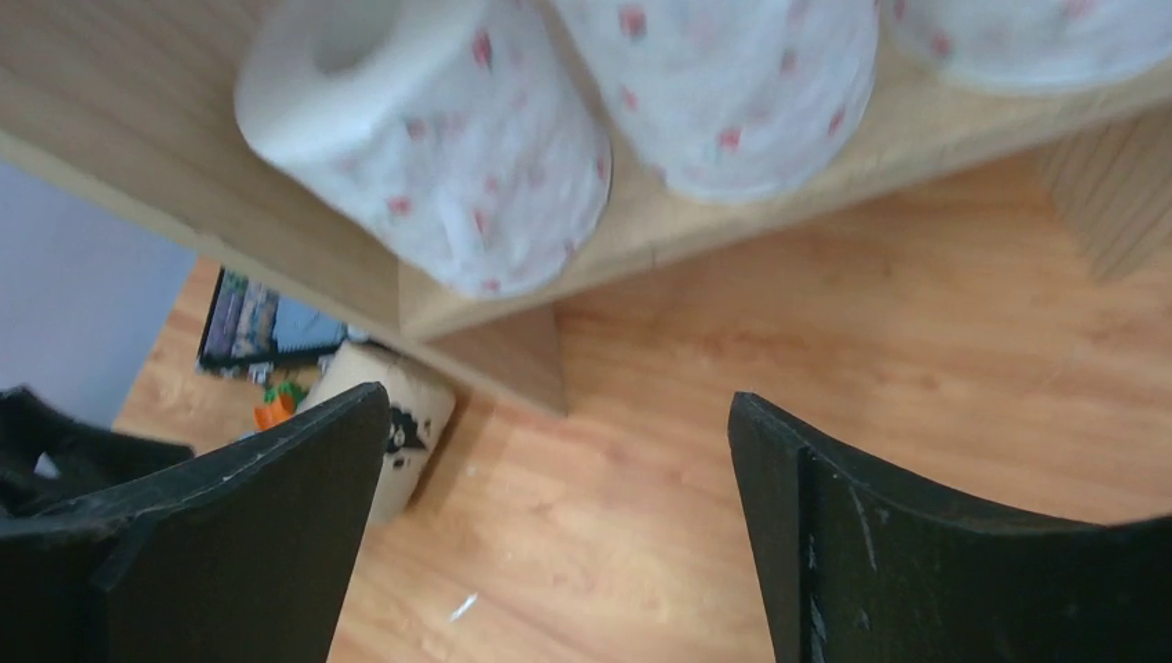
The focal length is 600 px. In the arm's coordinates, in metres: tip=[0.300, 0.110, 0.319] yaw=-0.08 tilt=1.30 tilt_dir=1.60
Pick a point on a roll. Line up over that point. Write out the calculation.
Roll: pixel (734, 79)
Going straight down, the gripper lands at: (740, 514)
Error right in the picture ≈ 0.052 m
Error up in the picture ≈ 0.105 m
Picture right, in the arm's axes = (cos(yaw), sin(yaw)) = (cos(-0.08), sin(-0.08)) = (0.997, -0.080)
Picture up, in the arm's axes = (-sin(yaw), cos(yaw)) = (0.080, 0.997)
Move = error right × picture right + error up × picture up = 0.052 × (0.997, -0.080) + 0.105 × (0.080, 0.997) = (0.060, 0.101) m
Target = tip + move = (0.300, 0.110) + (0.060, 0.101) = (0.360, 0.211) m
Distance to move = √(0.060² + 0.101²) = 0.117 m
Lined up before the move (within 0.02 m)? 0.117 ≥ 0.02, so no
